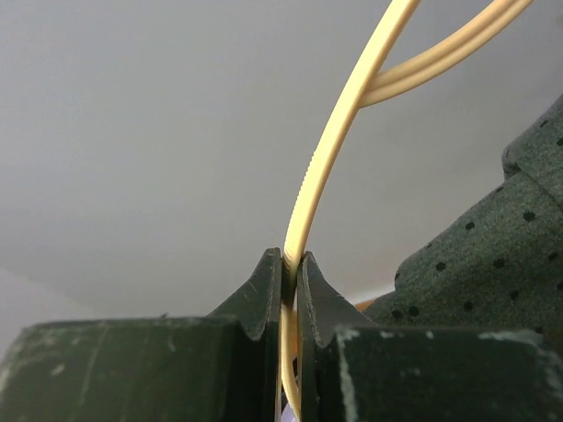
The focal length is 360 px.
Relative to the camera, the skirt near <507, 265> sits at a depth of 14.5 cm.
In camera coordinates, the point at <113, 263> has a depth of 63.2 cm.
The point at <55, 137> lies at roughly 42.8 cm from the camera.
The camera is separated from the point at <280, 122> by 38.3 cm.
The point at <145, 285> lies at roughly 68.0 cm from the camera.
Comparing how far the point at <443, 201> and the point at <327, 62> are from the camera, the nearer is the point at <327, 62>.
